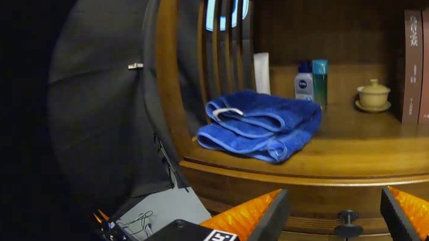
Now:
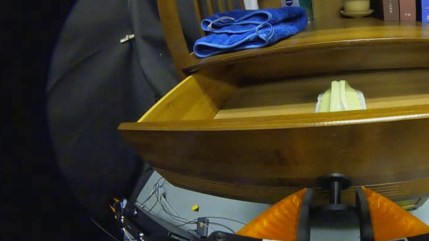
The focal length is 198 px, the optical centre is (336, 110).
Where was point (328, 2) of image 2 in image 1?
[344, 86]
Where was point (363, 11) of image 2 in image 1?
[380, 106]
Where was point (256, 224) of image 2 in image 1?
on the gripper
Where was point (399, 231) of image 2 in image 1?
on the gripper
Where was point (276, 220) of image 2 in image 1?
on the gripper
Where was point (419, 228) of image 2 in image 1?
on the gripper
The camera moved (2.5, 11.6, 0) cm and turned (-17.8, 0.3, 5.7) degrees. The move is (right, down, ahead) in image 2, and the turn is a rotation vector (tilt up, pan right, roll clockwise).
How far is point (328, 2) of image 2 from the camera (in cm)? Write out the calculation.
Same point in image 1: (344, 86)
Lens distortion: too large to triangulate
Depth: about 48.4 cm
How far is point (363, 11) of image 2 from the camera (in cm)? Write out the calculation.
Same point in image 1: (380, 106)
Lens distortion: too large to triangulate
Depth: about 42.8 cm
